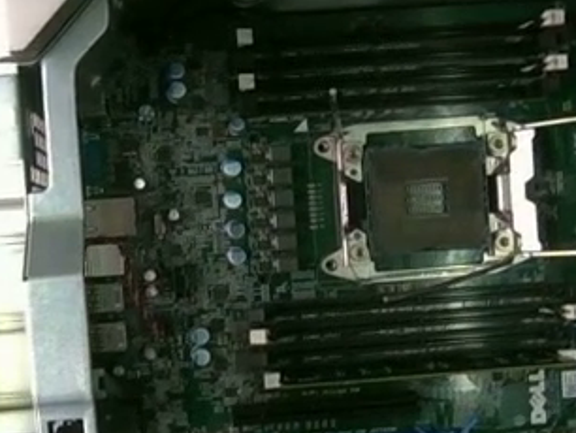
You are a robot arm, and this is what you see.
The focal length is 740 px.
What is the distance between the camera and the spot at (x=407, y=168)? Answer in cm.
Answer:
Its depth is about 36.3 cm.
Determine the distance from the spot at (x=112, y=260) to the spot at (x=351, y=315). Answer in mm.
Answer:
It's about 117 mm.
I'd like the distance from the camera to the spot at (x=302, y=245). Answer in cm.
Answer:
Roughly 35.5 cm from the viewpoint.
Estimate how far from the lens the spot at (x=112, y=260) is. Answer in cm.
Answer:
I'd say 31.4 cm.
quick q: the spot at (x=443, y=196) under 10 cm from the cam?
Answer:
nope
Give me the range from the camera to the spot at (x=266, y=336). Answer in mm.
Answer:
Depth: 334 mm.
